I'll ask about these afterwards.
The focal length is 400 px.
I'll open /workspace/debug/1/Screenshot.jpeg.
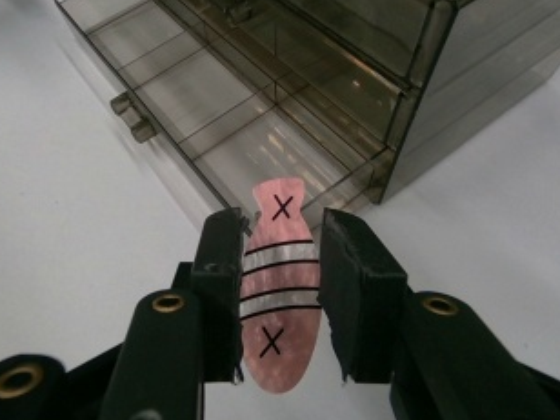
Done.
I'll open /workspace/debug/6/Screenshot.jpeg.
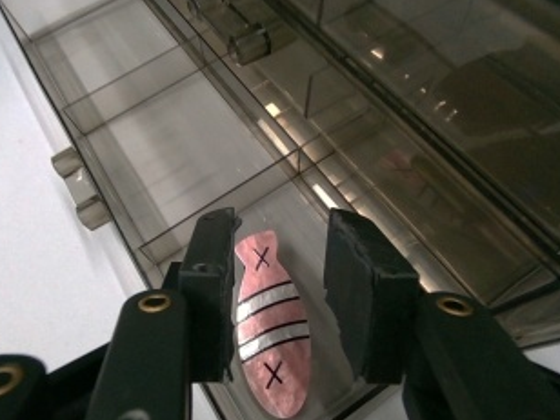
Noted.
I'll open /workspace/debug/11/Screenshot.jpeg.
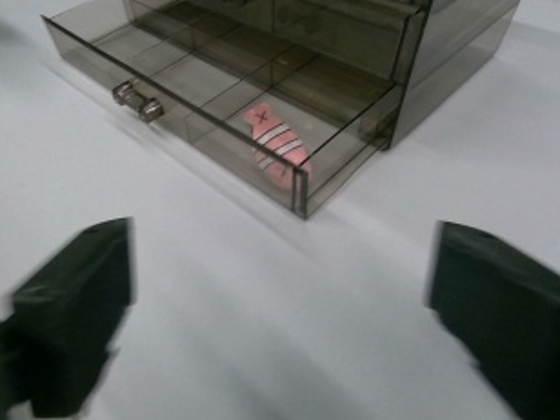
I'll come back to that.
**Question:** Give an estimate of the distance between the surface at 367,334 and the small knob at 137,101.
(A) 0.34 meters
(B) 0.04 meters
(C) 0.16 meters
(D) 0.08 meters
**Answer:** C

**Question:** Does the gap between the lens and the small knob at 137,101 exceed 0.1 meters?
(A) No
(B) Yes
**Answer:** B

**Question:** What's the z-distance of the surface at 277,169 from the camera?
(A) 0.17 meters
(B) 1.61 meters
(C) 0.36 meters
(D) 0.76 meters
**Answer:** A

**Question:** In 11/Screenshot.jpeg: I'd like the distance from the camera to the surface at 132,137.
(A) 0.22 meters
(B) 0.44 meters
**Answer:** A

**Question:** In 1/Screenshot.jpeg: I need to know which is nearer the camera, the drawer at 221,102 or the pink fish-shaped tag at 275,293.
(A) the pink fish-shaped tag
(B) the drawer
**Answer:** A

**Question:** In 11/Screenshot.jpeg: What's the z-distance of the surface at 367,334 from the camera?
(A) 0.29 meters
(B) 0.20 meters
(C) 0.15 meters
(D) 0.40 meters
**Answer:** C

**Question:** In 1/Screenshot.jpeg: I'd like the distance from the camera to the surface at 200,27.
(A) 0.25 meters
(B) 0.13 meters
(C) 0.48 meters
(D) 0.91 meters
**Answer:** A

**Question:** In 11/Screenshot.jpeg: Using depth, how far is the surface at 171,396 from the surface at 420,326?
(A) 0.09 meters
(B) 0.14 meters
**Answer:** A

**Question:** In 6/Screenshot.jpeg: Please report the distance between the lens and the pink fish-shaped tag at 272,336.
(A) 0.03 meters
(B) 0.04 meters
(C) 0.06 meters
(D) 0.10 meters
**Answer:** D

